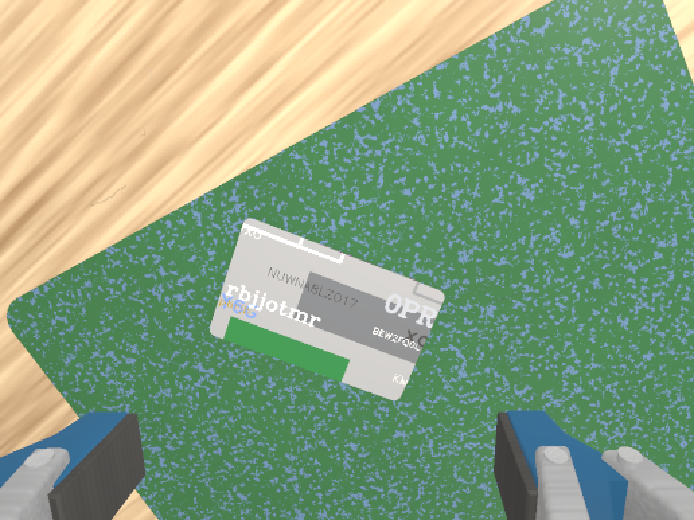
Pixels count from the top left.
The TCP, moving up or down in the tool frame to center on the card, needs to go 5 mm up.
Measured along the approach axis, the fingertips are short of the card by 72 mm.
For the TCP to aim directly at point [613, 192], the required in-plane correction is 103 mm to the right and 53 mm up.
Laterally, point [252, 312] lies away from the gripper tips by 41 mm to the left.
